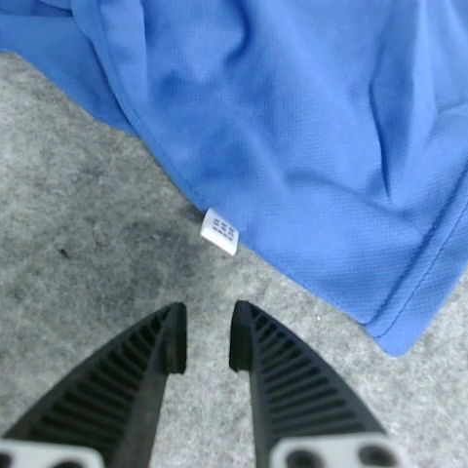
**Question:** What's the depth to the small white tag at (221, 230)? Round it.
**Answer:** Somewhere near 17 cm.

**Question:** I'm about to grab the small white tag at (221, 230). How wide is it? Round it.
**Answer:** Approximately 1 cm.

